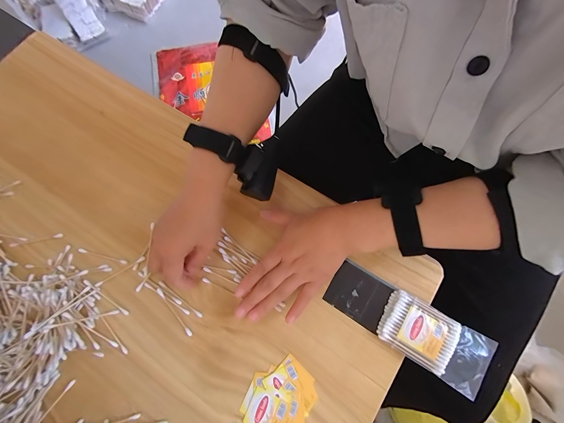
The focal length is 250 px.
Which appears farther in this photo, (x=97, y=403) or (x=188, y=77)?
(x=188, y=77)

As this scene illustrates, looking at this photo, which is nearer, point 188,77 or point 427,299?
point 427,299

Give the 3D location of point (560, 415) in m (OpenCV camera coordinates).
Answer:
(0.724, 0.530, 0.662)

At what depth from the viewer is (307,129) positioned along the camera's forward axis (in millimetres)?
422

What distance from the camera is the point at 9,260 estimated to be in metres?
0.35

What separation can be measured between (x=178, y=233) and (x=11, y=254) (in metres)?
0.28

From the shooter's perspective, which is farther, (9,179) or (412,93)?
(9,179)

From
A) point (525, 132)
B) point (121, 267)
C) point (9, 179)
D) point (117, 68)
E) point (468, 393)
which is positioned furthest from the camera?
point (117, 68)

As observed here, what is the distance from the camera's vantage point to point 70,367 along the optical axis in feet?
1.00

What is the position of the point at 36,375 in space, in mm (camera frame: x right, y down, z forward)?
(-282, 188, 292)

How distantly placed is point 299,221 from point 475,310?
0.24 m

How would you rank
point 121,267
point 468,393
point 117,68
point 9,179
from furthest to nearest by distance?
point 117,68 > point 9,179 > point 121,267 > point 468,393

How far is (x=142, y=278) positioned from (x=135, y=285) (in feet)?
0.04

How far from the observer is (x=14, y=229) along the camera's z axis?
365 mm

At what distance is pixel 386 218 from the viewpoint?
0.25 m

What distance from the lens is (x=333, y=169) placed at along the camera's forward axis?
42.2cm

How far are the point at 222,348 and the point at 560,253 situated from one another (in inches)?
12.94

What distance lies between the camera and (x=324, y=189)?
1.392 feet

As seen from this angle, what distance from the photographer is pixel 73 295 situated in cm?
32.5

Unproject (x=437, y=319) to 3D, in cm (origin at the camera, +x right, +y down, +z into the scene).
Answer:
(17.6, 12.3, 28.9)

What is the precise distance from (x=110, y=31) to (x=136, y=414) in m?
1.46

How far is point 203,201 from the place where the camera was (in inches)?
10.34
